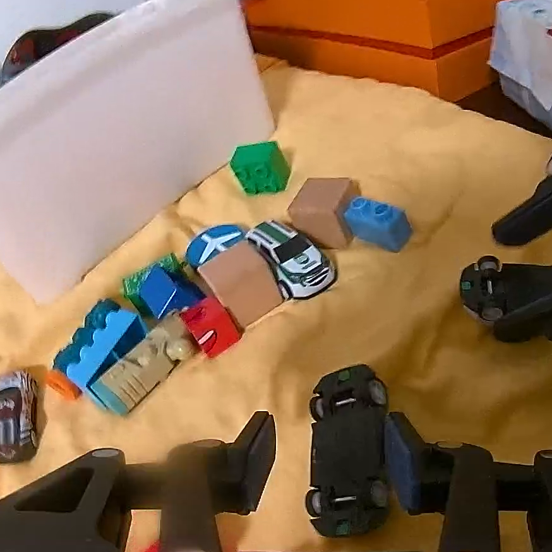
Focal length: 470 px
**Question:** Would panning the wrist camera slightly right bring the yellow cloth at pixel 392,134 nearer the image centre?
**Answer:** Yes

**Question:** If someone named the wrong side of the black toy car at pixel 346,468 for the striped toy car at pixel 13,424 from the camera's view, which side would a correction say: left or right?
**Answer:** Left

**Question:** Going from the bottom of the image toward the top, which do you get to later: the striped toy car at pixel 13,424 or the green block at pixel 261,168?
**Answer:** The green block

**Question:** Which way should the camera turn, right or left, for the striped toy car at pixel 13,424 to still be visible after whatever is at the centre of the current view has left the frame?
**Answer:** Left

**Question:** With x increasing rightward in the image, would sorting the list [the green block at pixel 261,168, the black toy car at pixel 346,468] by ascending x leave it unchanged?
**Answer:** Yes

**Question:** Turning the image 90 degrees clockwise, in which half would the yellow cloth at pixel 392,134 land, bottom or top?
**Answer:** Bottom

